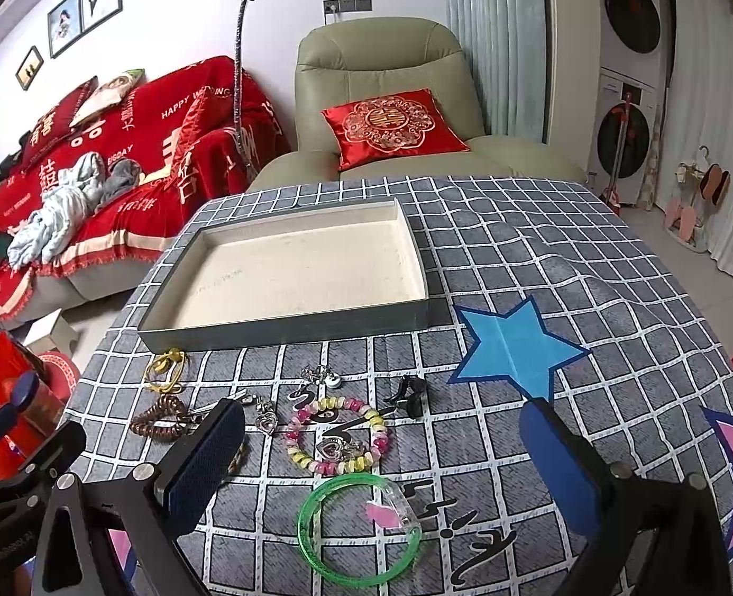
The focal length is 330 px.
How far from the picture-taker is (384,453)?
20.2 centimetres

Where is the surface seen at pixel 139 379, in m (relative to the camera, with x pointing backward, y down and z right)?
(-0.270, 0.081, -0.235)

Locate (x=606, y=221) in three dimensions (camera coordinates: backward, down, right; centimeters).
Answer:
(-40.9, -12.7, 38.2)

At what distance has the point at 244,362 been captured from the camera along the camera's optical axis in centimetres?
27.3

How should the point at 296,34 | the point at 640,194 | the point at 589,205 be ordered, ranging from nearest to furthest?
the point at 589,205, the point at 296,34, the point at 640,194

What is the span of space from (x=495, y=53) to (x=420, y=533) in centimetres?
150.9

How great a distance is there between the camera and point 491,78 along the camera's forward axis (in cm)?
108.8

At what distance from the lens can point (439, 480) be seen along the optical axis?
182 mm

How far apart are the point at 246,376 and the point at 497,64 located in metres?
1.427

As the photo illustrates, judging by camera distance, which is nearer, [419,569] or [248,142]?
[419,569]

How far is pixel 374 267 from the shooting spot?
356 millimetres

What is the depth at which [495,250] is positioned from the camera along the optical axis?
1.199 feet

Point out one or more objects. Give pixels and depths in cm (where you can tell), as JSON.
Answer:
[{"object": "yellow cord tie", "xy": [164, 369]}, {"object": "green bangle", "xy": [359, 535]}, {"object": "empty grey tray", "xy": [294, 326], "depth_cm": 27.1}, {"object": "pastel bead bracelet", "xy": [336, 436]}, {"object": "brown coil band", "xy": [159, 418]}, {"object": "black clip", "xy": [409, 391], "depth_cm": 23.4}]

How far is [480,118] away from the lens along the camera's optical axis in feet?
3.903

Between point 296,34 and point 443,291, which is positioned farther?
point 296,34

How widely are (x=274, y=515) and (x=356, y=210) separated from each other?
1.195 ft

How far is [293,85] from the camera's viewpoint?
142.8 cm

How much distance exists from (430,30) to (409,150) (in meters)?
0.743
